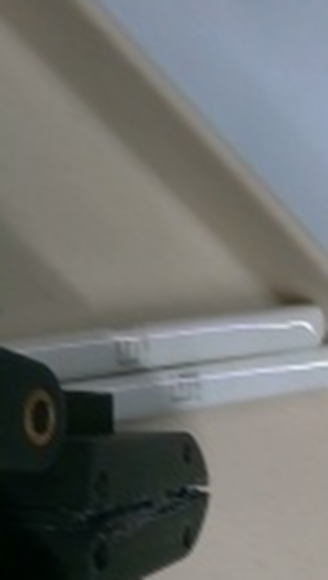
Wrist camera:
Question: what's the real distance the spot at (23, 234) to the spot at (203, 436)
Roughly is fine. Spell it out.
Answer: five centimetres

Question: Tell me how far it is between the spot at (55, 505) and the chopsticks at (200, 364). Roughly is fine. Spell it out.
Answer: five centimetres

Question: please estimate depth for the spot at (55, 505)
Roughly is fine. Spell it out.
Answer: seven centimetres

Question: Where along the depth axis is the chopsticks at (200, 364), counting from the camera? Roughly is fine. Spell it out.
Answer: twelve centimetres

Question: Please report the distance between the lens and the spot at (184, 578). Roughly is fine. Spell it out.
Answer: twelve centimetres

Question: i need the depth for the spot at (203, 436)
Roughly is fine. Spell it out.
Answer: twelve centimetres

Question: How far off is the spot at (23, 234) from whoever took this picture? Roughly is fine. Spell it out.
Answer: eleven centimetres

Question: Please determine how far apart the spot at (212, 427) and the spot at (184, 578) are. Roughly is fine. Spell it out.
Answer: three centimetres

